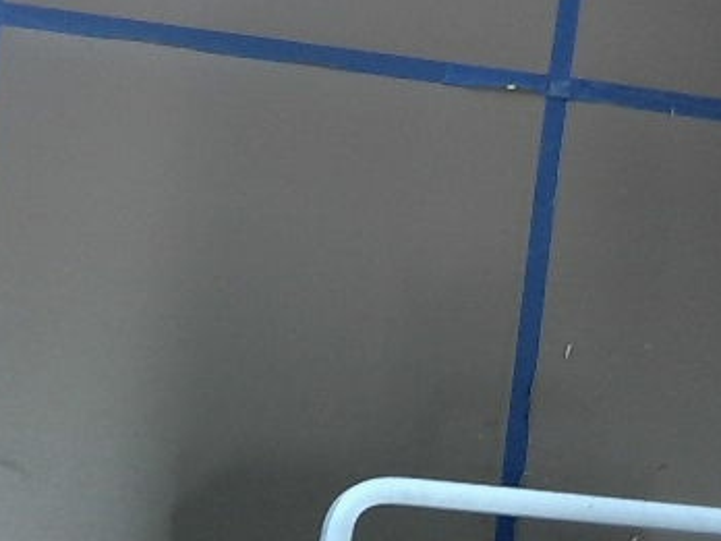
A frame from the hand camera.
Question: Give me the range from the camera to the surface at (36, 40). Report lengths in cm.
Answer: 40.9 cm

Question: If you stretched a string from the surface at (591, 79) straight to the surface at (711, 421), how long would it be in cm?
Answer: 15.8 cm

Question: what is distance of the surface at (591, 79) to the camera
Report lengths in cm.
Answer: 43.5 cm

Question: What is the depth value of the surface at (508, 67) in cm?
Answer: 43.1 cm

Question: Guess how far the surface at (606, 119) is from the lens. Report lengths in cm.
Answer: 43.4 cm

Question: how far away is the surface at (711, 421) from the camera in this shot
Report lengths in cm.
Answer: 42.4 cm

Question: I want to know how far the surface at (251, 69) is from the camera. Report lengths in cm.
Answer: 41.8 cm

